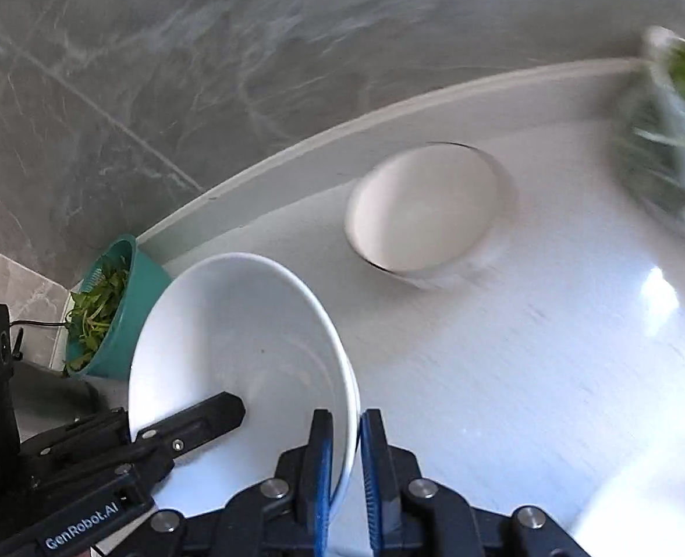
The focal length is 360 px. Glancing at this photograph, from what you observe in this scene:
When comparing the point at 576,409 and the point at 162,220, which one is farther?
the point at 162,220

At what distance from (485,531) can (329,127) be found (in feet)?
1.079

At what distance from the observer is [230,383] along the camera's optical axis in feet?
0.472

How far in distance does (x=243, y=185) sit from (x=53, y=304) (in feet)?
1.708

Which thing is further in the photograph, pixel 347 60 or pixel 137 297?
pixel 137 297

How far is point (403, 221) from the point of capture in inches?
10.40

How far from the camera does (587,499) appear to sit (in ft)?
0.476

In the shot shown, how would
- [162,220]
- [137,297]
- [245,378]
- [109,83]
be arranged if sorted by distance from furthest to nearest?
[162,220], [137,297], [109,83], [245,378]

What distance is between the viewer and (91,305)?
37.8 centimetres

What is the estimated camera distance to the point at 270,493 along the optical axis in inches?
2.52

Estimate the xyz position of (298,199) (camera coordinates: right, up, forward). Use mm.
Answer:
(-48, 87, 386)

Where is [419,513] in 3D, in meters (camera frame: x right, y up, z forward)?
(0.016, -0.048, 0.061)

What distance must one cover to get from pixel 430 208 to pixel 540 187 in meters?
0.098

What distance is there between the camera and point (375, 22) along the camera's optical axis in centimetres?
22.2

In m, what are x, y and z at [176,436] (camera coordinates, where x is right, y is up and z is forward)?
(-0.064, -0.058, 0.115)

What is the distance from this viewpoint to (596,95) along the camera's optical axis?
230 millimetres

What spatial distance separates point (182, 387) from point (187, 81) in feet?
0.853

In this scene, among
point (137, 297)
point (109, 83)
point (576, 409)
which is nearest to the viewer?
point (576, 409)

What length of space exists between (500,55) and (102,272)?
1.755 ft

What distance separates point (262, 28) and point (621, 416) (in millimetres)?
366

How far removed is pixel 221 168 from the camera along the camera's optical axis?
35.6cm

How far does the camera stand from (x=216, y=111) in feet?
0.959

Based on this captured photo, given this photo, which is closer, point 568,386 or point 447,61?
point 568,386
